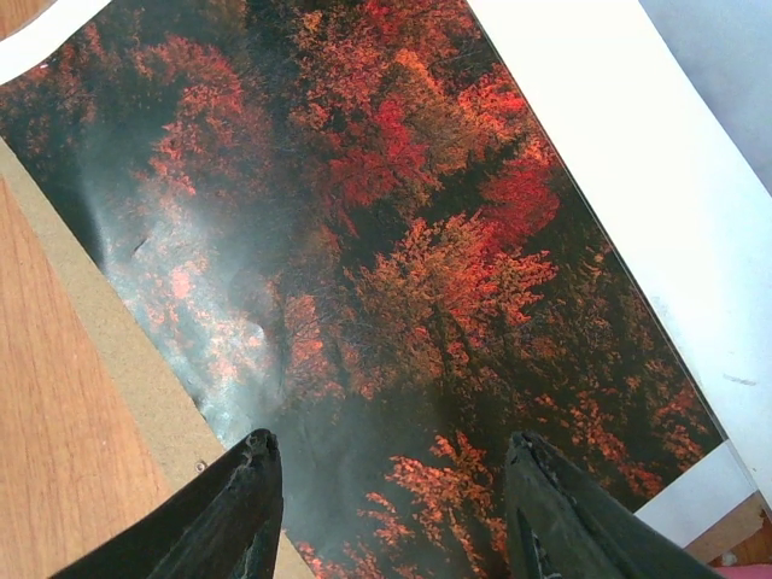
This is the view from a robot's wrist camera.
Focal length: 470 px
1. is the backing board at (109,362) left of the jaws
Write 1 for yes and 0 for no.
1
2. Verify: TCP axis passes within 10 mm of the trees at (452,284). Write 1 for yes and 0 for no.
0
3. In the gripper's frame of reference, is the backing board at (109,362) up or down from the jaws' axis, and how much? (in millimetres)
down by 33 mm
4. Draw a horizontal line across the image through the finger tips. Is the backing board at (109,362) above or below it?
above
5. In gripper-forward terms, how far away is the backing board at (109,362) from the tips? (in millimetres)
71 mm
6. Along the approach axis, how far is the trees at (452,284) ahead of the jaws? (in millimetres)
73 mm
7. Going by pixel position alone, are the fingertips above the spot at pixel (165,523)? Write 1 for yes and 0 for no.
1
